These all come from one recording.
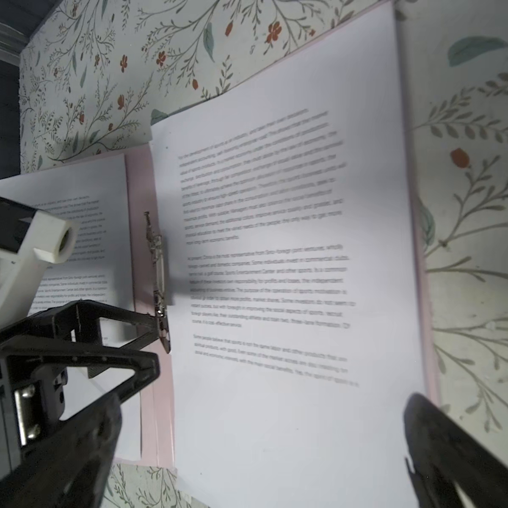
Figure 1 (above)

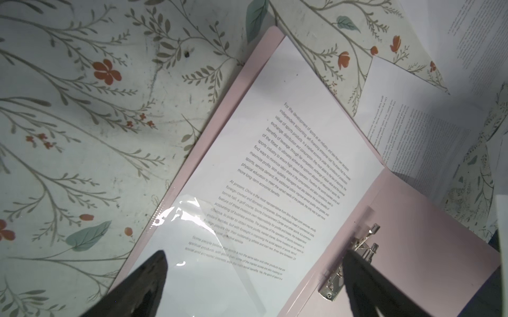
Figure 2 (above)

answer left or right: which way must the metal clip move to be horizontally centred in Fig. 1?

right

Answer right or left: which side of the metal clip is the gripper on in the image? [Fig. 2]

left

